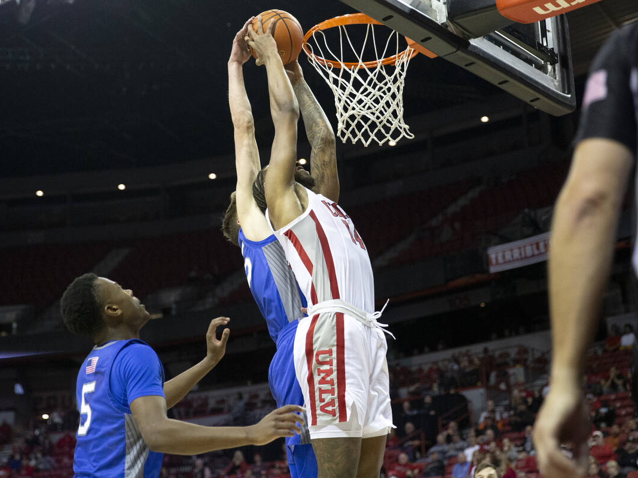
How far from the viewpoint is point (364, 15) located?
5085 mm

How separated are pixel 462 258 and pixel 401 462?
5.70 m

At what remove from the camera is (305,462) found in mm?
3002

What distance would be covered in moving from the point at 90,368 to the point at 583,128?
88.5 inches

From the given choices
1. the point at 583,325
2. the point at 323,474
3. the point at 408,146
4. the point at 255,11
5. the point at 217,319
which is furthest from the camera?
the point at 408,146

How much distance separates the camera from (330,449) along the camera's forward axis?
2.80 metres

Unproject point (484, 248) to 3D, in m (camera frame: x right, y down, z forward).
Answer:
(3.48, 0.21, 15.60)

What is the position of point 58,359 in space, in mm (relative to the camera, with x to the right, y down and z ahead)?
(-7353, 3415, 20735)

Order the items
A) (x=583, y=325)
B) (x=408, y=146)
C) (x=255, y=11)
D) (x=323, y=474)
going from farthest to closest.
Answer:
(x=408, y=146) → (x=255, y=11) → (x=323, y=474) → (x=583, y=325)

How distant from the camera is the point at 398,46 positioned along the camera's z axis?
5.54 meters

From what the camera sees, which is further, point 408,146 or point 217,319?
point 408,146

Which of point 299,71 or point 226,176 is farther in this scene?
point 226,176

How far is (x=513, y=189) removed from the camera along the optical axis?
1727 centimetres

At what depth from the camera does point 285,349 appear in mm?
3110

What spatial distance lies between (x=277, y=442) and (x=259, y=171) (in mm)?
10895

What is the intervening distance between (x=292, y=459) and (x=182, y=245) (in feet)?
61.3

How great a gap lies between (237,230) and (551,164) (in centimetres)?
1504

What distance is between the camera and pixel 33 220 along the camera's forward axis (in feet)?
74.8

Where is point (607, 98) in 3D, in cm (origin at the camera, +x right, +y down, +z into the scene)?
(51, -25, 130)

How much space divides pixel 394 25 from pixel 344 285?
1623 millimetres

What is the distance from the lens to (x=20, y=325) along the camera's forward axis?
19.4m

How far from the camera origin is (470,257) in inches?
622

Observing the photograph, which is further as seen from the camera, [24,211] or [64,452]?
[24,211]
